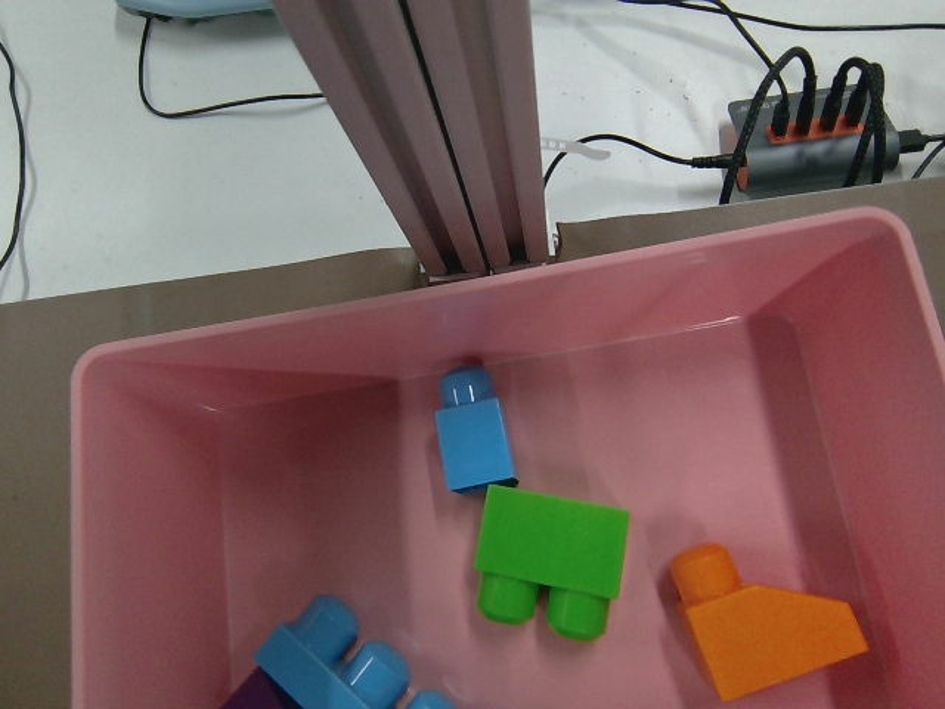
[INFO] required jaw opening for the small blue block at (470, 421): 0.031 m.
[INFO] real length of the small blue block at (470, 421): 0.059 m.
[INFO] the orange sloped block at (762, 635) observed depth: 0.278 m.
